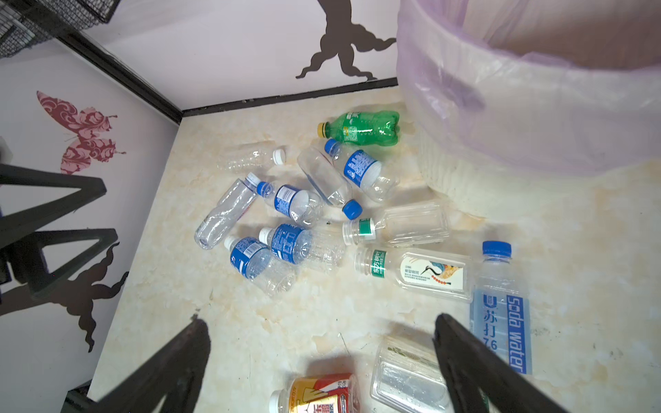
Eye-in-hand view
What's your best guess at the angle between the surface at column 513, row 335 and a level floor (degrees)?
2°
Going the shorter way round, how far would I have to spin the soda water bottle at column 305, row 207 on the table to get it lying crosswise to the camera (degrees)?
29°
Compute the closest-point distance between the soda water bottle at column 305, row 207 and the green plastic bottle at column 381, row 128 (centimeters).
10.9 cm
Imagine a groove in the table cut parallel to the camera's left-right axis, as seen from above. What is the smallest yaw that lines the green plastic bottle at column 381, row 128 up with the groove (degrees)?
9°
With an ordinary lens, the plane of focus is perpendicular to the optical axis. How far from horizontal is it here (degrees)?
25°
